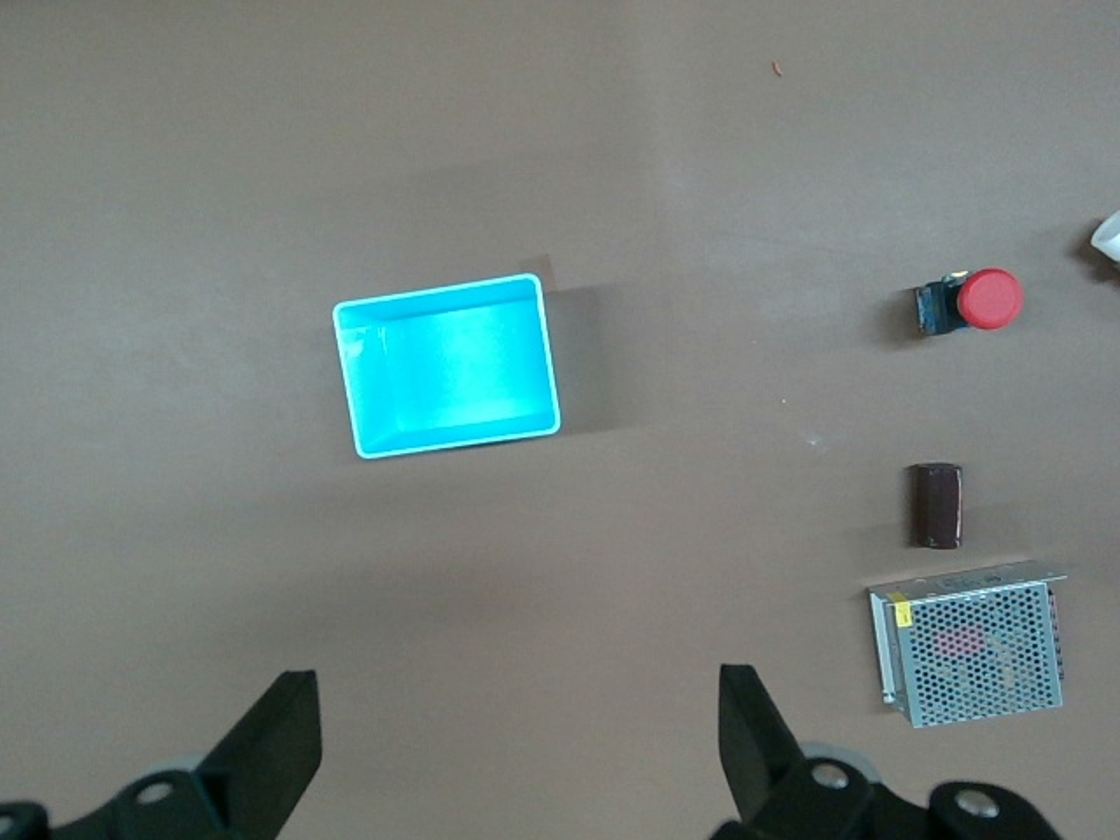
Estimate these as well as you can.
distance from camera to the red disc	16.9 in.
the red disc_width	1.6 in.
